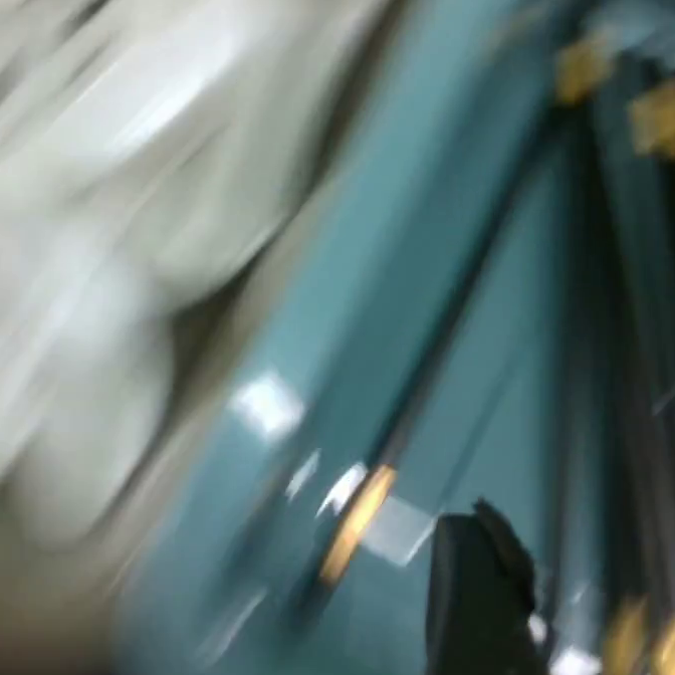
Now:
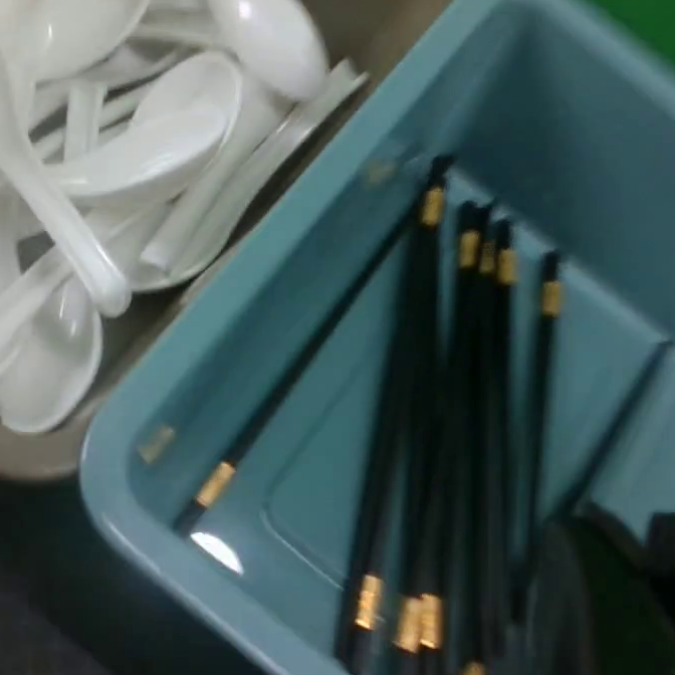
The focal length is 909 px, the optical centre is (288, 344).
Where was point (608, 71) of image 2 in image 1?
out of view
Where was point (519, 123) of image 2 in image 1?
out of view
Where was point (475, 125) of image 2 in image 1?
out of view
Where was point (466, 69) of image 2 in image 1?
out of view
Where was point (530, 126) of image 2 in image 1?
out of view
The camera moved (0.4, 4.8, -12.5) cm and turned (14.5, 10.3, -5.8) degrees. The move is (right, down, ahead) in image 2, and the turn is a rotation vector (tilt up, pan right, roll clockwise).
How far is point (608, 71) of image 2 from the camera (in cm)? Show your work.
In image 1: out of view, so can't triangulate
Estimated depth ~ 38.6 cm
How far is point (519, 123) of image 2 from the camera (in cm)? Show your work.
In image 1: out of view, so can't triangulate
Estimated depth ~ 42.5 cm
